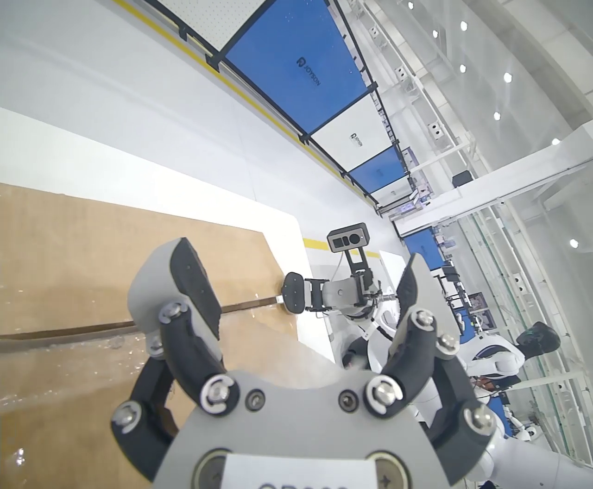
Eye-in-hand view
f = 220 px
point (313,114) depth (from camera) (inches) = 111.7
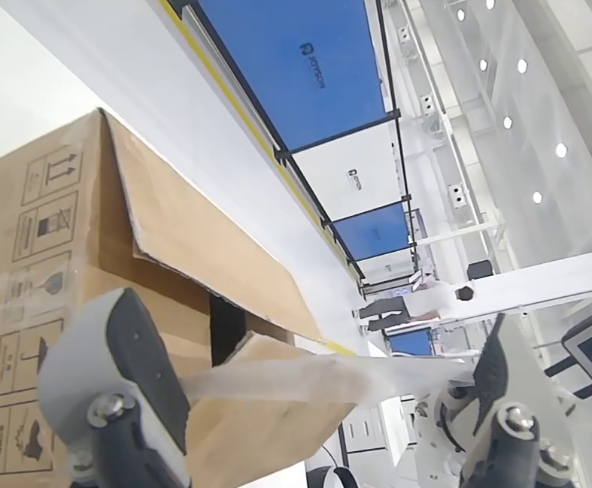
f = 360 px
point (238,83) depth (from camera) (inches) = 115.8
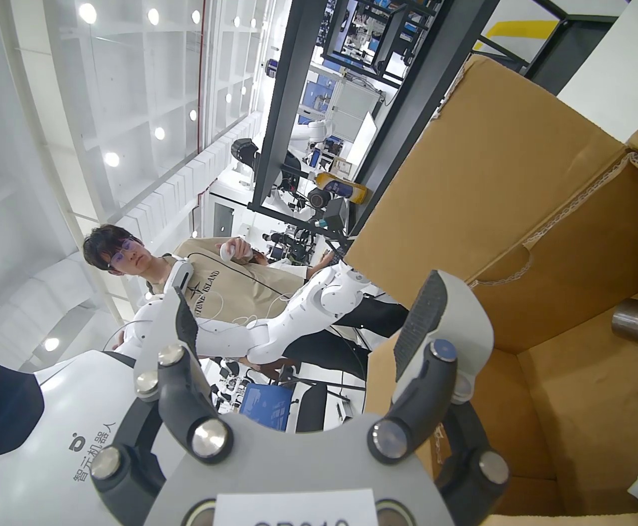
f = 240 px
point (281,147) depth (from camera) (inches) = 31.0
